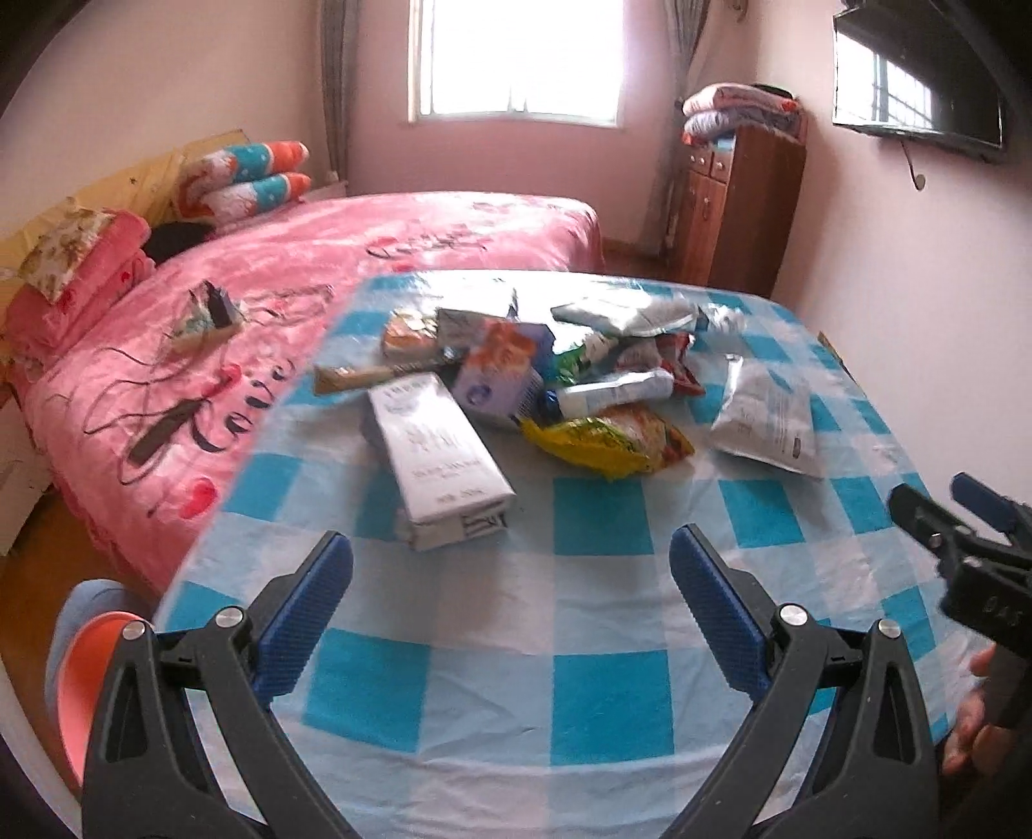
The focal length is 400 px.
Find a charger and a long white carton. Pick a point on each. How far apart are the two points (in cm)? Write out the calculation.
Charger: pixel (207, 317), depth ≈ 58.5 cm
Long white carton: pixel (439, 459), depth ≈ 21.0 cm
Offset across the image ≈ 59.6 cm
Depth offset = 58.5 - 21.0 = 37.5 cm
Straight-line distance = √(offset across the image² + depth offset²) = √(59.6² + 37.5²) = 70.4 cm
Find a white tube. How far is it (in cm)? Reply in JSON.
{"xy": [613, 391], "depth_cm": 24.7}
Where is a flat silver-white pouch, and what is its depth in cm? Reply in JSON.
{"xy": [768, 414], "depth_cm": 26.2}
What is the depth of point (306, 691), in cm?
13.6
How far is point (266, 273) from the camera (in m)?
0.822
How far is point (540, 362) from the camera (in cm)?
25.9
